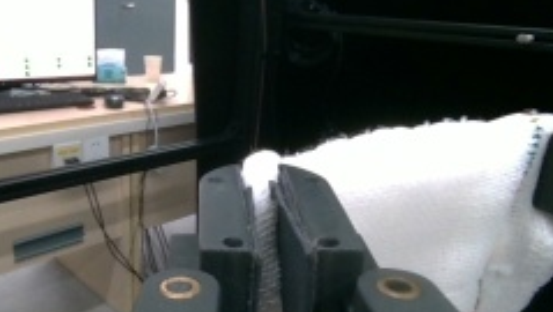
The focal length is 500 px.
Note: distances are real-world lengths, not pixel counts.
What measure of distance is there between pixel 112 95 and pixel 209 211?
1.596 meters

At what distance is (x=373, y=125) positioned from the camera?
1.341m

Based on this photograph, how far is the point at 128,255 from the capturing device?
1587mm

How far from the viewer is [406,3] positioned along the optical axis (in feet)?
3.921

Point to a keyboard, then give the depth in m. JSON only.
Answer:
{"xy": [8, 102], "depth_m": 1.375}

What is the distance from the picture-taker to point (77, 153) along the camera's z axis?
134.8 centimetres

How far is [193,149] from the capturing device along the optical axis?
4.079ft

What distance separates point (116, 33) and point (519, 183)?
4547 mm

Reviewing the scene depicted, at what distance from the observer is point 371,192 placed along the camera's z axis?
0.126m

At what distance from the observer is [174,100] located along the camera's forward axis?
64.03 inches

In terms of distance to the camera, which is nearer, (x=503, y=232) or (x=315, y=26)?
(x=503, y=232)

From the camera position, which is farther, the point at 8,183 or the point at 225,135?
the point at 225,135

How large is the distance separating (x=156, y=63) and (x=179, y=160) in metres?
0.881

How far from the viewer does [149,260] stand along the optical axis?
5.531 feet

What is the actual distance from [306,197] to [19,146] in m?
1.299

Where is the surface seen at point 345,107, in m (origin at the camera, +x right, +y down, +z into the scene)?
(0.179, -0.128, 1.387)

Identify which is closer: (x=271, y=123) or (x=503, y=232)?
(x=503, y=232)

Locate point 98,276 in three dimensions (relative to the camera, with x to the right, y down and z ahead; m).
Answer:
(-0.654, 0.442, 1.756)
